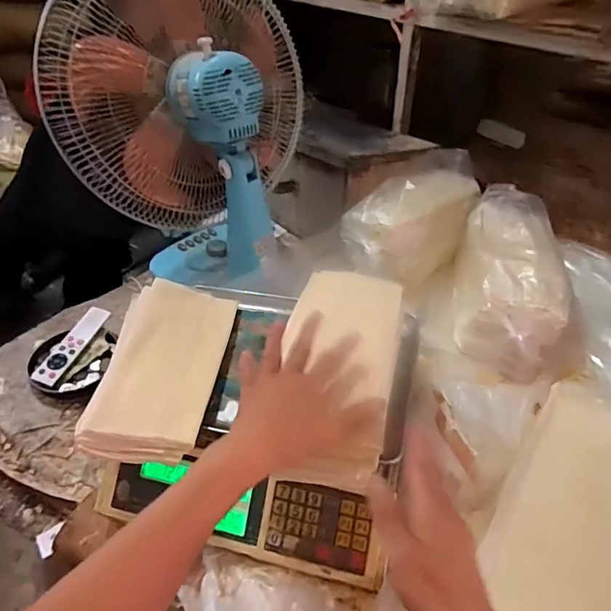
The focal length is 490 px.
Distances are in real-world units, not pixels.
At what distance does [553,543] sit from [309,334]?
0.340m

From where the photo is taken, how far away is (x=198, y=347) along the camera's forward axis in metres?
0.598

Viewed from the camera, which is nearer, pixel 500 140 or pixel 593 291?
pixel 593 291

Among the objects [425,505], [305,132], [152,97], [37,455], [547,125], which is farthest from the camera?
[547,125]

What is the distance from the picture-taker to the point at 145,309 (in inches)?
24.77

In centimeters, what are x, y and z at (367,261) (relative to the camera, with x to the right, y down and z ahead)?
(10.3, -7.3, 82.0)

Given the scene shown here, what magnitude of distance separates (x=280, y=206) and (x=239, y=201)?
1.076 feet

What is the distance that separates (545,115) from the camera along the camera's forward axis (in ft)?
4.187

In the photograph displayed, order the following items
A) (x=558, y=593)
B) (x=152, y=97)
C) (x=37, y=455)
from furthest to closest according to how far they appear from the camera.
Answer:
(x=152, y=97), (x=37, y=455), (x=558, y=593)

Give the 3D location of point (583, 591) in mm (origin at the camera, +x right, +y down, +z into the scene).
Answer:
(273, 281, 485)

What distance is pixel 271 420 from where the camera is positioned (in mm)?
392

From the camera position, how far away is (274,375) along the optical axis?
43.5cm

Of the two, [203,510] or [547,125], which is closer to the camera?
[203,510]

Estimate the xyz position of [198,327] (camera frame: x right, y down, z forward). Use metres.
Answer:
(-0.135, 0.028, 0.628)

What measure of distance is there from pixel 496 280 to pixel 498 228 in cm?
12.6

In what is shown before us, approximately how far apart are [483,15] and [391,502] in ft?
2.699

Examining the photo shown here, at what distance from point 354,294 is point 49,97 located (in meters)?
0.516

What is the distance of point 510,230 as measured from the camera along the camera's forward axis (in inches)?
30.22

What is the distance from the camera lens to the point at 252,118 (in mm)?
676

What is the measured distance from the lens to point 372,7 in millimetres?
1033

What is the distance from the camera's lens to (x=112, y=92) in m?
0.723

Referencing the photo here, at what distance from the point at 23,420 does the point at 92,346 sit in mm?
140
